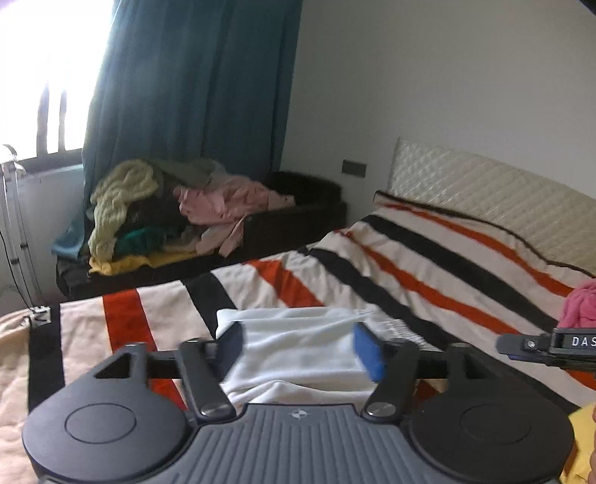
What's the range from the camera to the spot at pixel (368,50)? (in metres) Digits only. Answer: 1.398
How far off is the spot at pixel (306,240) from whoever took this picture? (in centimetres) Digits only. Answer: 147.7
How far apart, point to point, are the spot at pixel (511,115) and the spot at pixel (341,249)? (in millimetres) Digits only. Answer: 1027
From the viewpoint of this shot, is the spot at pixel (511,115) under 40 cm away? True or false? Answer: False
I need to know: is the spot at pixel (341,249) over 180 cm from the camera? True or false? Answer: False
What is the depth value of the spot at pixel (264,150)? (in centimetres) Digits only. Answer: 203.0
